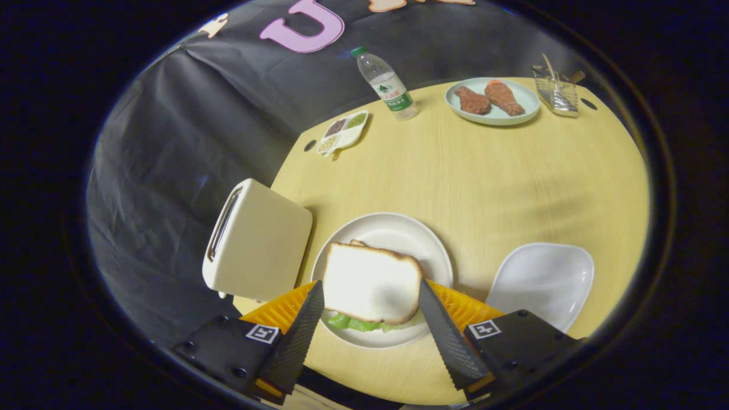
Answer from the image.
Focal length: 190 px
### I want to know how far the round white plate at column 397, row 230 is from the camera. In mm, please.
About 252 millimetres.

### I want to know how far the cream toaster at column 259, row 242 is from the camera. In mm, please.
About 274 millimetres.

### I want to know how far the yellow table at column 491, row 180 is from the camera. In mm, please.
About 225 millimetres.

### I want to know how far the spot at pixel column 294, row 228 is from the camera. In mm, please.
About 332 millimetres.

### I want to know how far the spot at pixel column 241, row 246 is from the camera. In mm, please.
About 245 millimetres.

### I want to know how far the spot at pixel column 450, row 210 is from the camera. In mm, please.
About 238 millimetres.

